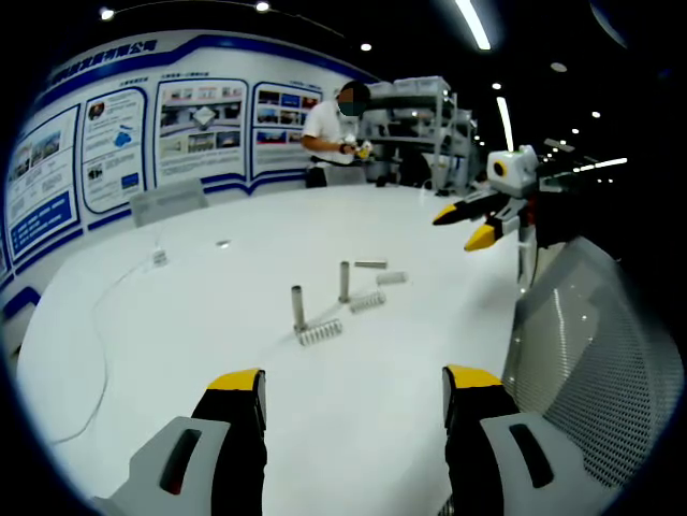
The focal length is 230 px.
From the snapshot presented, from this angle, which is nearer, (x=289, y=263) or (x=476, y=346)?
(x=476, y=346)

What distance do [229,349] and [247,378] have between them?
0.161 metres

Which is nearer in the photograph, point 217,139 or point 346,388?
point 346,388

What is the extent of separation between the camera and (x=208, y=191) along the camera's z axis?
183.5cm

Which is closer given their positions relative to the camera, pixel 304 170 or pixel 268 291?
pixel 268 291

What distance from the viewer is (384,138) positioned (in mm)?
2276

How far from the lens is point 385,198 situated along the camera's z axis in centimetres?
114.4

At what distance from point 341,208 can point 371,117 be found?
8.366 feet

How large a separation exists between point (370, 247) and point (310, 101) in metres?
2.653

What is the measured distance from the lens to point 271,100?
74.01 inches

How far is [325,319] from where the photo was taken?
0.924 ft

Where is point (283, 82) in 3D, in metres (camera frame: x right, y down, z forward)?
(-0.738, -2.023, 1.860)

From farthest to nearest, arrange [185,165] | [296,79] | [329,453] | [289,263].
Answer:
1. [296,79]
2. [185,165]
3. [289,263]
4. [329,453]

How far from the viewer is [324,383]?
0.195 m

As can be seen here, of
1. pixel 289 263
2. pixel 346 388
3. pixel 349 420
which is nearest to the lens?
pixel 349 420

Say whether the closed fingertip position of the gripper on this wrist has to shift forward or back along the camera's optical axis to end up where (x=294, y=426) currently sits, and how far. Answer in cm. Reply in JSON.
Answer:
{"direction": "forward", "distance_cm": 3.4}

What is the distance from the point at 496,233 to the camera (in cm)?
25.4

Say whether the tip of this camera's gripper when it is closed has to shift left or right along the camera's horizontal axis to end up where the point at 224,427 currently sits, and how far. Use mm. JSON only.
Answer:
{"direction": "left", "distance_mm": 46}

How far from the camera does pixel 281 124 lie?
211.7cm

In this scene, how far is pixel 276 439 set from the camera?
13.6cm

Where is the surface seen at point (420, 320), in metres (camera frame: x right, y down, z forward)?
(0.093, 0.075, 0.284)

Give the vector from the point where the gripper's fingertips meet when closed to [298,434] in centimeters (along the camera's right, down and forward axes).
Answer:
(-4.5, 8.0, 2.8)

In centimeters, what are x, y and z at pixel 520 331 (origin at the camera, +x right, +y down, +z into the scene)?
(28.0, 11.1, 28.7)

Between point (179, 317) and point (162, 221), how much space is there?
0.767 meters

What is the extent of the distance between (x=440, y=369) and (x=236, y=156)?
2423mm

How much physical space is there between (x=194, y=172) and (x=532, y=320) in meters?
2.411

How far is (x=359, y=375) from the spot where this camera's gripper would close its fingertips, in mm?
103
